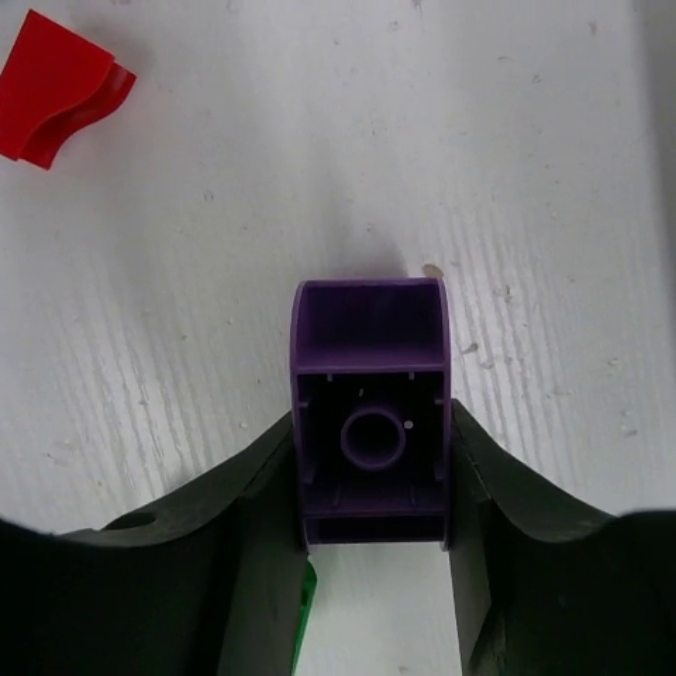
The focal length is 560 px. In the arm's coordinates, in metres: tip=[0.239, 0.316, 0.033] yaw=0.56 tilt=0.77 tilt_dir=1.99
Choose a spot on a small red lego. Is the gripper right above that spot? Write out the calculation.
Small red lego: pixel (61, 83)
Where the gripper would land: (380, 413)
Error right in the image ≈ -0.072 m
Error up in the image ≈ 0.079 m
Image right, in the arm's axes = (cos(yaw), sin(yaw)) = (cos(0.56), sin(0.56)) = (0.847, 0.531)
Image up, in the arm's axes = (-sin(yaw), cos(yaw)) = (-0.531, 0.847)
Move = error right * image right + error up * image up = -0.072 * (0.847, 0.531) + 0.079 * (-0.531, 0.847) = (-0.103, 0.029) m
Target = tip + move = (0.239, 0.316) + (-0.103, 0.029) = (0.136, 0.345) m
Distance to move = sqrt((-0.103)^2 + 0.029^2) = 0.107 m
Lined up (within 0.02 m)? 0.107 >= 0.02, so no
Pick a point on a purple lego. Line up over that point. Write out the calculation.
Purple lego: pixel (371, 338)
Where the gripper would land: (380, 413)
Error right in the image ≈ -0.005 m
Error up in the image ≈ 0.023 m
Image right, in the arm's axes = (cos(yaw), sin(yaw)) = (cos(0.56), sin(0.56)) = (0.847, 0.531)
Image up, in the arm's axes = (-sin(yaw), cos(yaw)) = (-0.531, 0.847)
Move = error right * image right + error up * image up = -0.005 * (0.847, 0.531) + 0.023 * (-0.531, 0.847) = (-0.016, 0.017) m
Target = tip + move = (0.239, 0.316) + (-0.016, 0.017) = (0.223, 0.333) m
Distance to move = sqrt((-0.016)^2 + 0.017^2) = 0.023 m
Lined up already (within 0.02 m)? 0.023 >= 0.02, so no
